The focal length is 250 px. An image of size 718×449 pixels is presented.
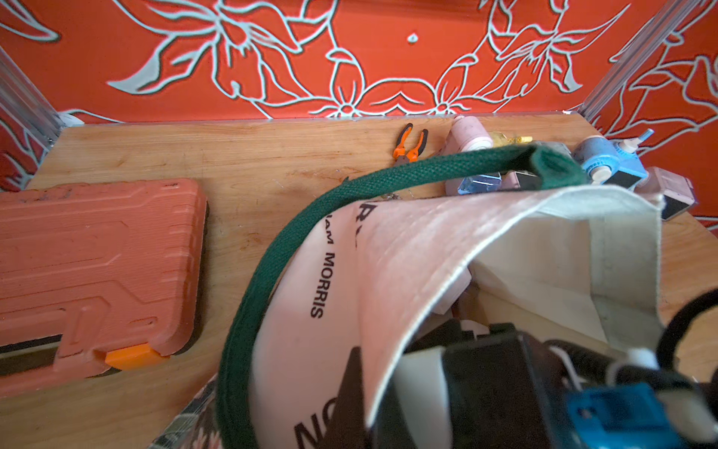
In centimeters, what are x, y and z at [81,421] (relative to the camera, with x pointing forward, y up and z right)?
(22.2, -16.9, -24.9)

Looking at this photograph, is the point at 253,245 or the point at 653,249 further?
the point at 253,245

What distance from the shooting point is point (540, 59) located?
55.5 cm

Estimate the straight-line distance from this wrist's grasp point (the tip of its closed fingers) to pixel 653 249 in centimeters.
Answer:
13.8

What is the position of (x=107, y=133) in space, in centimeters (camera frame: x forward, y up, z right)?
(41.5, 12.9, -42.3)

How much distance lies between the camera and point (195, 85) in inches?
17.05

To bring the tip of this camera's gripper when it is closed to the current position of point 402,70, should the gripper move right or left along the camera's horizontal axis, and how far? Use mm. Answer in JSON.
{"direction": "right", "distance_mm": 79}

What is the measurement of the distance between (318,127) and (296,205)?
0.190 meters

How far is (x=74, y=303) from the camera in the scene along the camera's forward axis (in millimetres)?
221

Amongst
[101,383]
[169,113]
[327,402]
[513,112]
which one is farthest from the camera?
[513,112]

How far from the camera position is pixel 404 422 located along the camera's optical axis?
64mm

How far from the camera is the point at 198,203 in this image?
306 mm

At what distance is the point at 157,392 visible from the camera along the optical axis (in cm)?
24.0

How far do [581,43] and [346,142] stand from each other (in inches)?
22.17

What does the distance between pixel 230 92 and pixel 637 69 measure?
917mm

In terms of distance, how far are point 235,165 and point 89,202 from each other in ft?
0.579

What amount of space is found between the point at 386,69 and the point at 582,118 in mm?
572

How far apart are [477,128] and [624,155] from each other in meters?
0.287

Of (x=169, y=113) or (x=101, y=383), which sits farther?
(x=169, y=113)

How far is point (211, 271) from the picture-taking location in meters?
0.309

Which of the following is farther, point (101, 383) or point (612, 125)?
point (612, 125)

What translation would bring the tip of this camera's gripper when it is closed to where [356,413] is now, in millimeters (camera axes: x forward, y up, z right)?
(-29, 2, -2)

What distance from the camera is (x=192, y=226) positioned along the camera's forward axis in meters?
0.282

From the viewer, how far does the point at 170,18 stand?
0.362m

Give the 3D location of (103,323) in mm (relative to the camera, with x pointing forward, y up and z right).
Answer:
(216, -86, -224)

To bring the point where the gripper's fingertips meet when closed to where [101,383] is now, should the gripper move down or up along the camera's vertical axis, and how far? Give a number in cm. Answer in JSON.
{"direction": "down", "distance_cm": 9.7}

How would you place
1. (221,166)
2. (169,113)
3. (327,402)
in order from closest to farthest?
1. (327,402)
2. (221,166)
3. (169,113)
